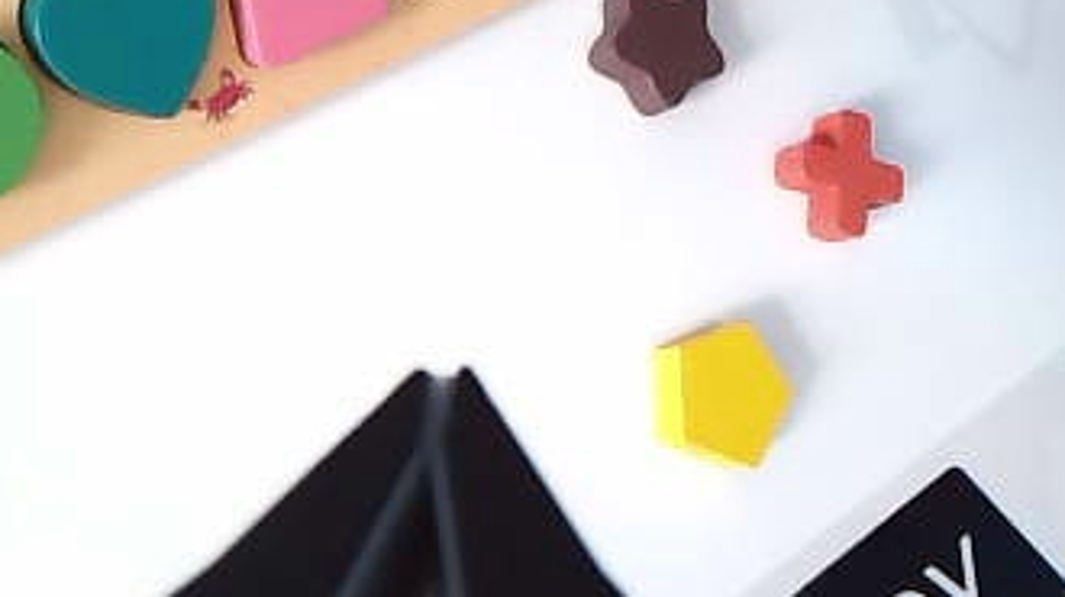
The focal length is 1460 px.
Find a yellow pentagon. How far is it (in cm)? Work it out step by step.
Pixel: (721, 388)
Edge pixels: (651, 398), (793, 391)
Size in pixels = √((793 − 651)² + (398 − 391)²) = 142 px
Physical size ≈ 3.4 cm
Depth = focal length × physical size / size in pixels = 1460 × 3.4 / 142 = 35.0 cm
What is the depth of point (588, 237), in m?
0.333
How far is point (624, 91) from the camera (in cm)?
34.5
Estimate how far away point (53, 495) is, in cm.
26.7
